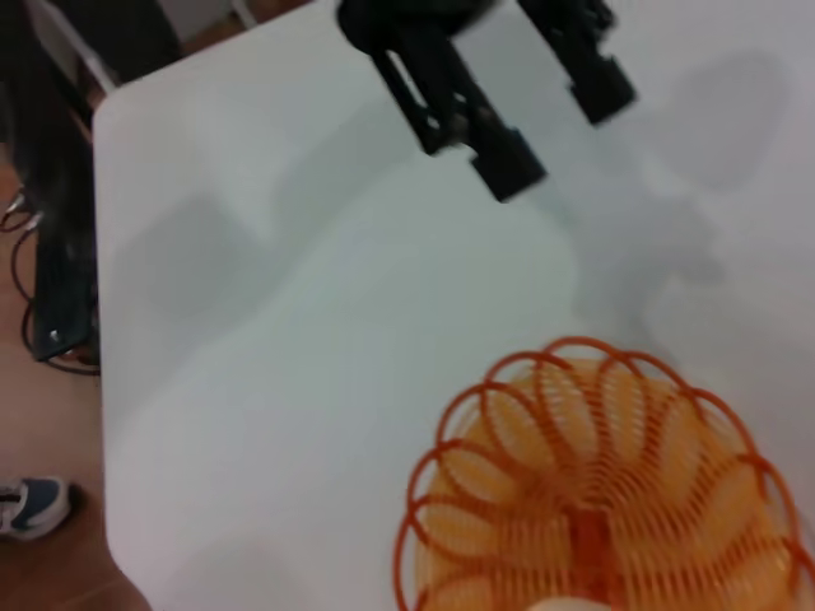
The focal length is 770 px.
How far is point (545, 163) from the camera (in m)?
0.46
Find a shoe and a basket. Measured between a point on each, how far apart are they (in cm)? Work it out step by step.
Shoe: pixel (32, 503), depth ≈ 123.8 cm
Basket: pixel (599, 497), depth ≈ 30.7 cm
Offset across the image ≈ 72.1 cm
Depth offset = 123.8 − 30.7 = 93.1 cm
Distance = √(offset across the image² + depth offset²) = √(72.1² + 93.1²) = 117.8 cm
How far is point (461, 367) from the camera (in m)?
0.39
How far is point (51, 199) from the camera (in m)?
1.50
